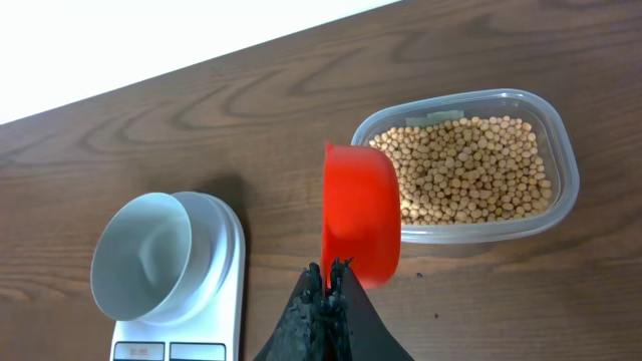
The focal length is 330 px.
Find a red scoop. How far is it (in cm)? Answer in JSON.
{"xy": [362, 217], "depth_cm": 11.1}
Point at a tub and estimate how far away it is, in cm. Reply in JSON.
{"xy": [562, 150], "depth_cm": 22.9}
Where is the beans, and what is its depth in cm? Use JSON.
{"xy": [471, 171], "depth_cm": 26.0}
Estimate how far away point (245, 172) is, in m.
0.41
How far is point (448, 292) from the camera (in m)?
0.28
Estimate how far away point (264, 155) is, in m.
0.40
